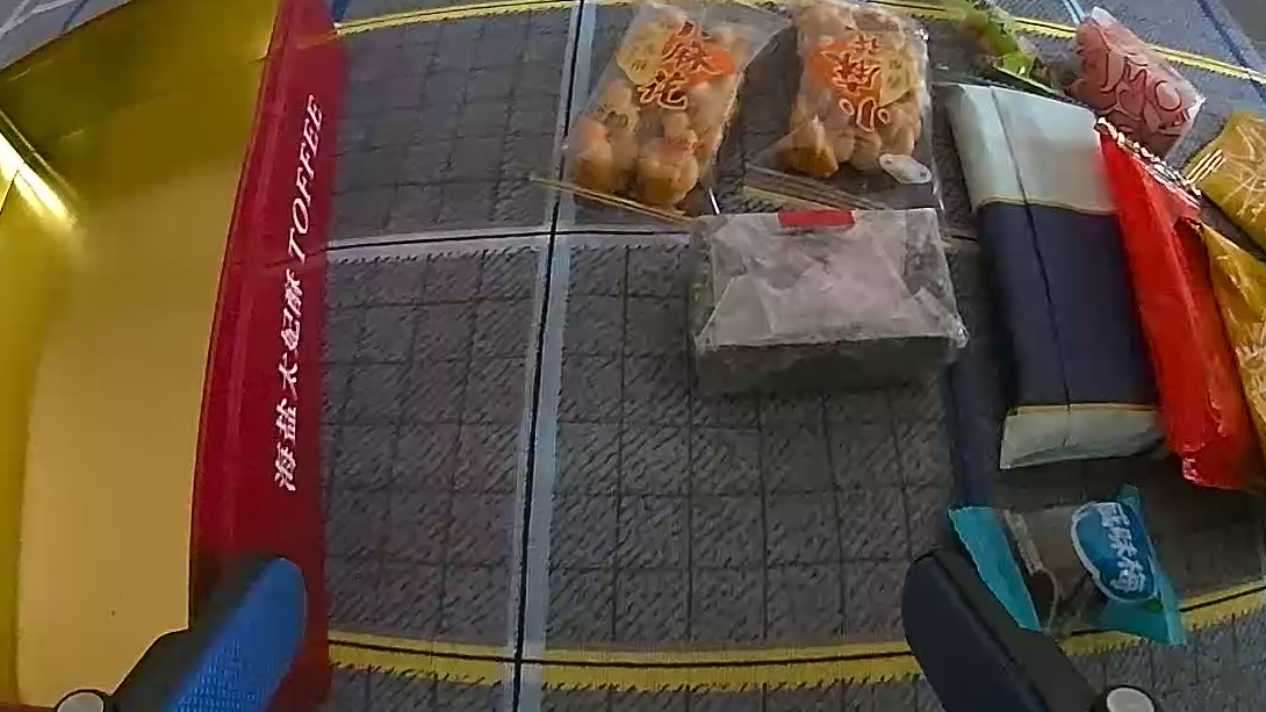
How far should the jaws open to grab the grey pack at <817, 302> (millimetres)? 40 mm
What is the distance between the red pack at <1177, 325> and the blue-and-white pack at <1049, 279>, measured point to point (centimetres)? 3.7 cm
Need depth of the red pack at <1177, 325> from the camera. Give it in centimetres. 13.5 cm
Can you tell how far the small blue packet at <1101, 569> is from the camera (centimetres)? 11.4 cm
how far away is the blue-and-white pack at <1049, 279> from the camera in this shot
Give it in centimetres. 15.5 cm
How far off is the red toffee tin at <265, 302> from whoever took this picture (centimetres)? 14.8 cm
